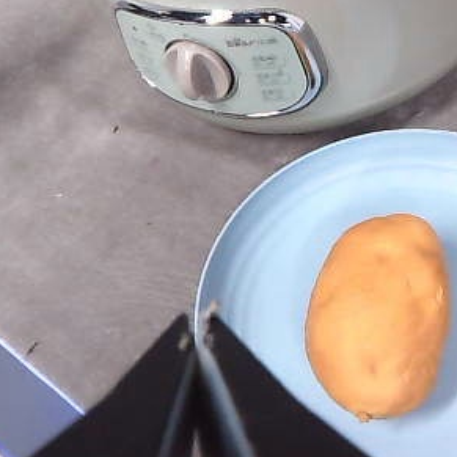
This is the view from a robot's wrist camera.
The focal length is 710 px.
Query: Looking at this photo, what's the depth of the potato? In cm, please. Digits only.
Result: 29.8
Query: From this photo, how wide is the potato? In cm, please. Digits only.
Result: 6.1
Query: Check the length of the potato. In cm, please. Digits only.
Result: 8.7
